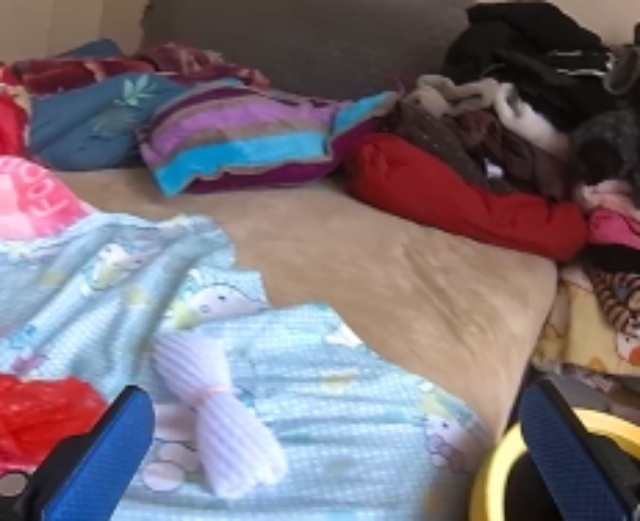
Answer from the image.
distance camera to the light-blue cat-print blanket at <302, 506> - 10.0 in
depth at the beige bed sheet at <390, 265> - 25.5 in
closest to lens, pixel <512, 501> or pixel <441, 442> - pixel <512, 501>
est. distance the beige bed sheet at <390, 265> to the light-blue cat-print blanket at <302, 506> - 17.1 in
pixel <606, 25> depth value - 48.1 in
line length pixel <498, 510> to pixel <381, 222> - 24.1 in
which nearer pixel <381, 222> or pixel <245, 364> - pixel <245, 364>
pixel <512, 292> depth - 25.7 in
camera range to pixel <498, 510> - 9.6 in
